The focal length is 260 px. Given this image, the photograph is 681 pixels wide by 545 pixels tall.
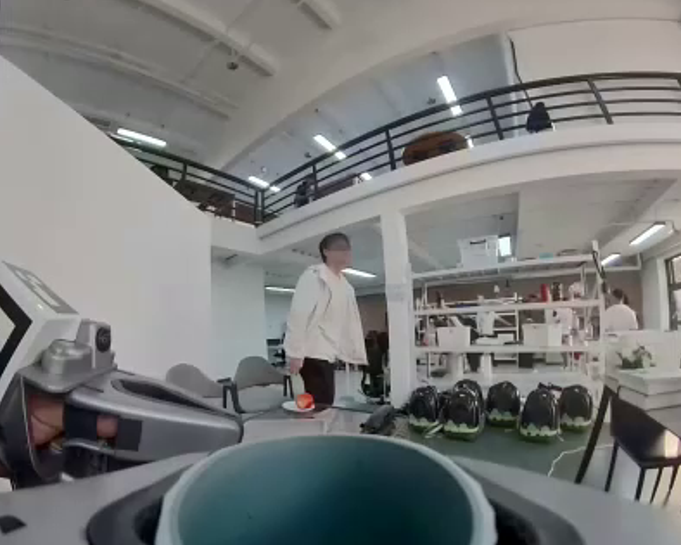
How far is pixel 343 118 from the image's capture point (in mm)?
6455

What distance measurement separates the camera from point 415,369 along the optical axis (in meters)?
2.809

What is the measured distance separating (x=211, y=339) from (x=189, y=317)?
0.272 meters

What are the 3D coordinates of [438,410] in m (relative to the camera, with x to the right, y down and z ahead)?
(0.879, 1.172, 2.003)

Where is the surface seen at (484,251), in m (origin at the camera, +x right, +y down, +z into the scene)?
(1.483, -0.258, 2.587)

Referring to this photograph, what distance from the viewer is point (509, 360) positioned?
6.343 meters

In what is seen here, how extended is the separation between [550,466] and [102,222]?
11.426ft

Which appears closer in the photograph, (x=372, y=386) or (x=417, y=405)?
(x=417, y=405)

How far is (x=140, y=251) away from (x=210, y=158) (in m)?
5.860

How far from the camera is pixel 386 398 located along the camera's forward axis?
3.231 metres

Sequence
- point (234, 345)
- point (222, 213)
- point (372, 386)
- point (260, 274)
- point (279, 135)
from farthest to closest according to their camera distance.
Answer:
point (279, 135) > point (260, 274) > point (234, 345) > point (222, 213) > point (372, 386)

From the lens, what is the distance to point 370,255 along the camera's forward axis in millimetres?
5739

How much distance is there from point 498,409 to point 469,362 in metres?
1.208

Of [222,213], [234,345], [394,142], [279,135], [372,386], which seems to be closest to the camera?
[372,386]

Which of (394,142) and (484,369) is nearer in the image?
(484,369)

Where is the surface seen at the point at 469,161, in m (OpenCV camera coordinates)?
(1.309, -1.176, 2.580)

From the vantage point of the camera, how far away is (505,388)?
2.064 meters

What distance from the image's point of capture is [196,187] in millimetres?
4009

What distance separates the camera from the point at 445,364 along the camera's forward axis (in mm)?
3215

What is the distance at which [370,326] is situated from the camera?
7334mm

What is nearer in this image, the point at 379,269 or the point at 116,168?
the point at 116,168

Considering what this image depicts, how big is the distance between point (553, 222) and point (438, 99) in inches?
134.47

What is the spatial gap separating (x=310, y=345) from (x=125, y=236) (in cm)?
151.0
